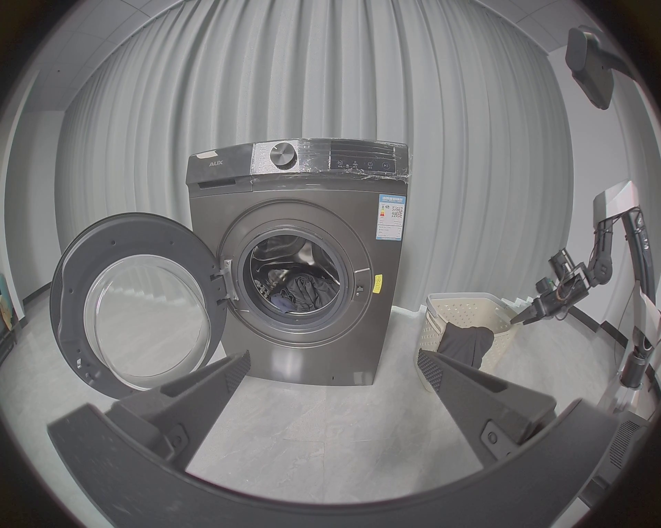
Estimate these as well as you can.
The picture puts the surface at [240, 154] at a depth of 37.1 centimeters.
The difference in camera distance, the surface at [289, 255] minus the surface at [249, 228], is 32.2 centimeters.
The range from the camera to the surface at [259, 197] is 40.7 centimeters.
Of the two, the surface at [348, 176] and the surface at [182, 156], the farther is the surface at [182, 156].
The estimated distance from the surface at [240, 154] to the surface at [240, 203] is 12.3 centimeters.
